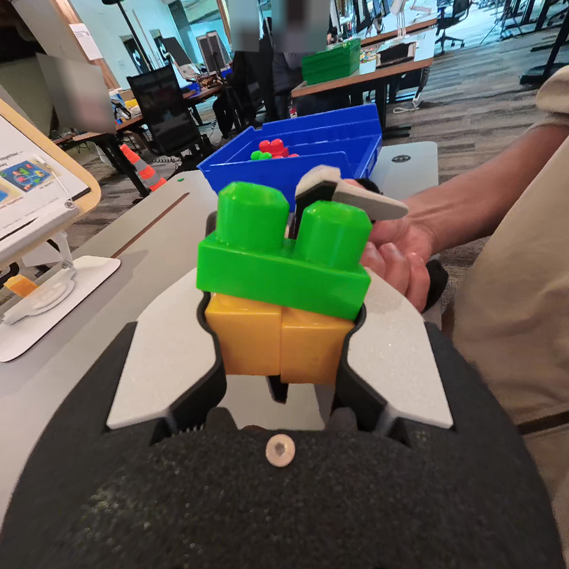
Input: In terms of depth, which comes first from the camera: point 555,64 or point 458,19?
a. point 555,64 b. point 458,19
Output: a
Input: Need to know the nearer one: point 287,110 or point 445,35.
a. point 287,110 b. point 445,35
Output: a
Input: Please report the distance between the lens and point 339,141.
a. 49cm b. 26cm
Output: a
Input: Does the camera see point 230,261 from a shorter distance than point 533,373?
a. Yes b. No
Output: a
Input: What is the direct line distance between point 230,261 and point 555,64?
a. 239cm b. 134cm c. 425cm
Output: c
